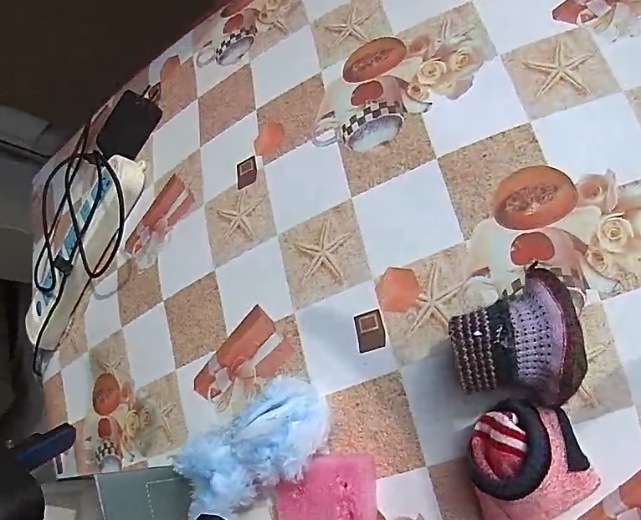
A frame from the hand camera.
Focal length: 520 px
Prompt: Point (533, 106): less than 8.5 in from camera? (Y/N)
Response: N

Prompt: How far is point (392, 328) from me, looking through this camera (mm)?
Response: 323

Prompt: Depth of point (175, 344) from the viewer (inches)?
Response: 16.9

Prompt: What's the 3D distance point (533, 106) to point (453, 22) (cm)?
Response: 10.1

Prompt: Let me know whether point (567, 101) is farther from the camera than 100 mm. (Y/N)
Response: Y

